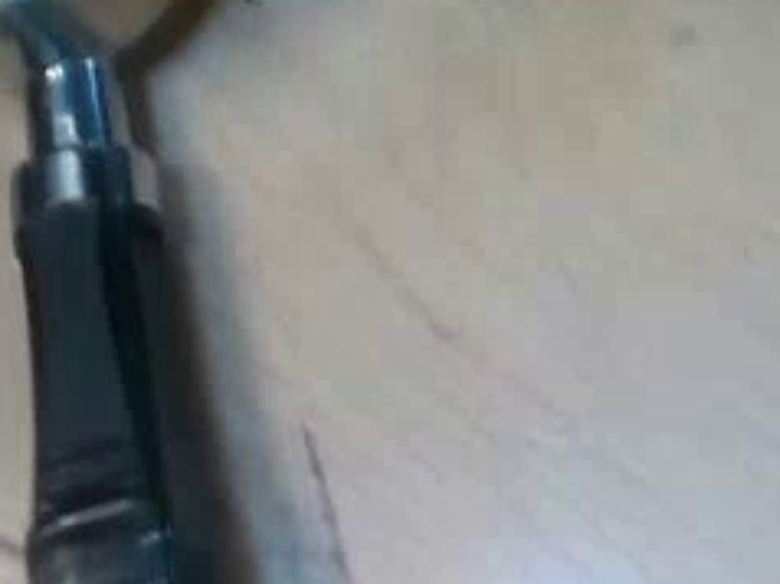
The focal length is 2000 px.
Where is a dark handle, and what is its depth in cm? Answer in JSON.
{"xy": [122, 516], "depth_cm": 32.9}
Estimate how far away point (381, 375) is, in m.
0.357
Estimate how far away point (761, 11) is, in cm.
36.9
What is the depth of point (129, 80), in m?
0.384
